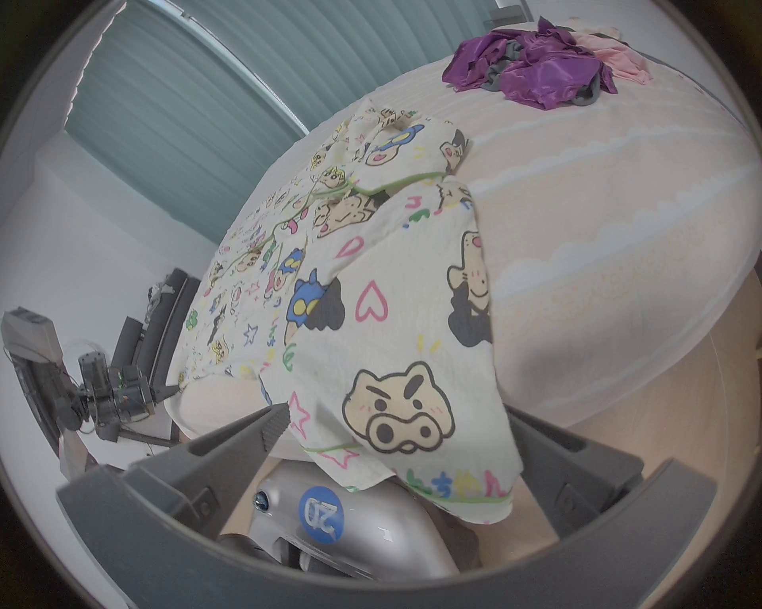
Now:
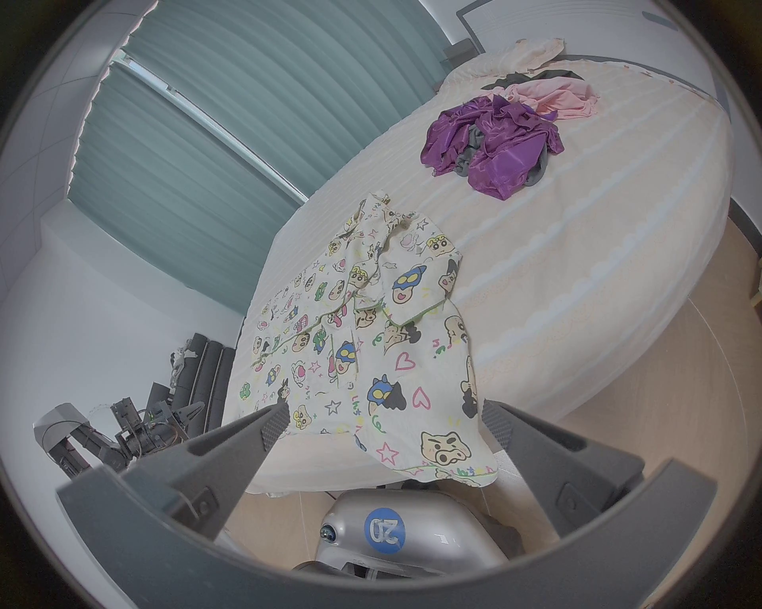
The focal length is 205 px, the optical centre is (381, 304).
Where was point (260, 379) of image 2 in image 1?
[206, 306]
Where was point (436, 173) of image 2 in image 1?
[459, 89]
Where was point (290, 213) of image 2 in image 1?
[288, 145]
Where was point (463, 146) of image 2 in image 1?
[498, 56]
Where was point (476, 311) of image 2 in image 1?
[505, 207]
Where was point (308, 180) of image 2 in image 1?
[314, 114]
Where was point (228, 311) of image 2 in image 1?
[209, 245]
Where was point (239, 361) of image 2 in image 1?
[199, 291]
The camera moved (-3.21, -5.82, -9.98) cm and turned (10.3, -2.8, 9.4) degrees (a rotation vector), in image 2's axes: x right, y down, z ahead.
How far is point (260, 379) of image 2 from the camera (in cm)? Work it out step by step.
Same point in image 1: (206, 306)
Lens distortion: too large to triangulate
Depth ≈ 43.9 cm
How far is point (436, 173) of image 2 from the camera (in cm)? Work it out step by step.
Same point in image 1: (459, 89)
Lens distortion: too large to triangulate
Depth ≈ 39.5 cm
